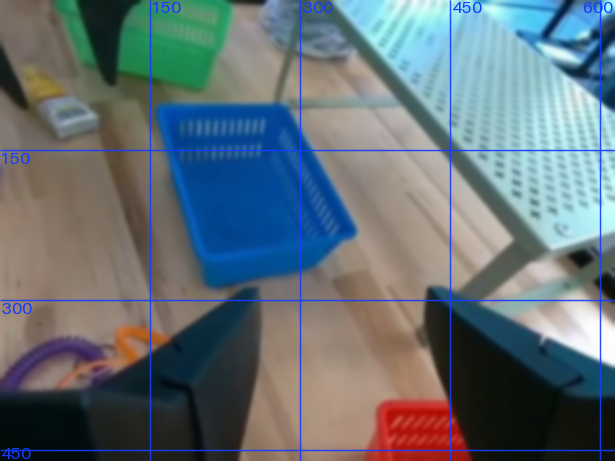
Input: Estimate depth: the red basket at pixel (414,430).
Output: It's 24.3 cm away.
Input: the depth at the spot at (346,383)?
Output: It's about 28.2 cm away.
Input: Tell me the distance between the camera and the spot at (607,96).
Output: That's 253.7 cm.
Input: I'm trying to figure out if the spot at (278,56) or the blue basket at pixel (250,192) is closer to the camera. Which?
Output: It's the blue basket at pixel (250,192).
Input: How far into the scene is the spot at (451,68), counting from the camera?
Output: That's 32.8 cm.
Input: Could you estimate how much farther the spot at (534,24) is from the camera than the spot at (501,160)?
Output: by 311.1 cm
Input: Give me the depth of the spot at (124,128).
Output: Estimated at 38.0 cm.
